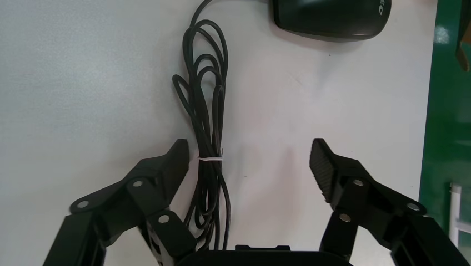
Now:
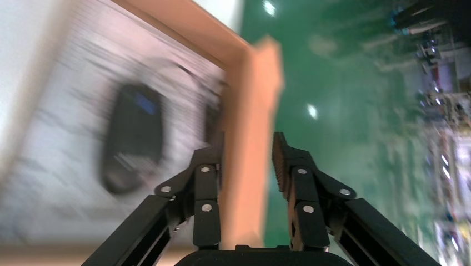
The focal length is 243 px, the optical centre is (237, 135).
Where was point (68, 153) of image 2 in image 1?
out of view
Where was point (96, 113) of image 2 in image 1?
out of view
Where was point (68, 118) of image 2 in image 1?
out of view
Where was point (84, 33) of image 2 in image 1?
out of view
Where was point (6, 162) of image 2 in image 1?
out of view
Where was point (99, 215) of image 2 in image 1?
out of view
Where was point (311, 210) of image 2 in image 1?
on the gripper
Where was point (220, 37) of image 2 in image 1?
out of view
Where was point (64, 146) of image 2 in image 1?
out of view
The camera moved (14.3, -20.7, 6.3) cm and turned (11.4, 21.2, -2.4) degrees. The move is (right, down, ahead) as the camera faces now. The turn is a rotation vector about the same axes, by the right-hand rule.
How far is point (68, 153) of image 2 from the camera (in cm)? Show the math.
In image 1: out of view, so can't triangulate
Estimated depth ≈ 19.9 cm
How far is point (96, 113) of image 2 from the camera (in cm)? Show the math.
In image 1: out of view, so can't triangulate
Estimated depth ≈ 21.6 cm
